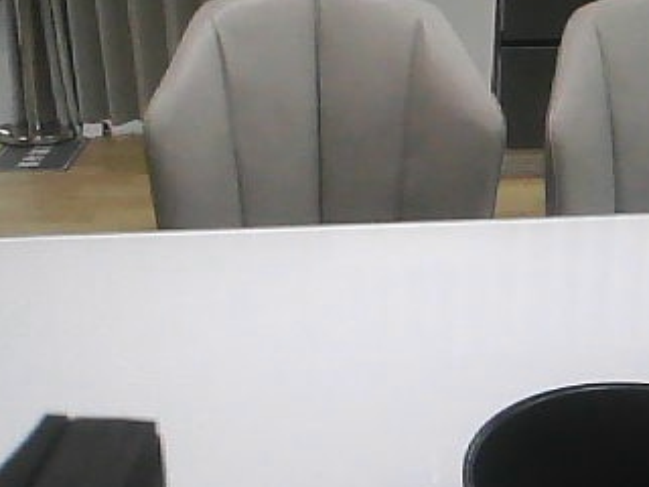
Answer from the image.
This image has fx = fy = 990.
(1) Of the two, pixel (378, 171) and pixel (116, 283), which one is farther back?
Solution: pixel (378, 171)
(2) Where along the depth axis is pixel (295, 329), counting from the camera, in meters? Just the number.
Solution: 0.76
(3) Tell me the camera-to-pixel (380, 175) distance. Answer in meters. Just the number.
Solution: 1.42
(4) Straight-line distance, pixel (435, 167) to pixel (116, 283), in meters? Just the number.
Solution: 0.64
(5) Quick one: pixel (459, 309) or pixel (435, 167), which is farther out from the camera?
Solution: pixel (435, 167)
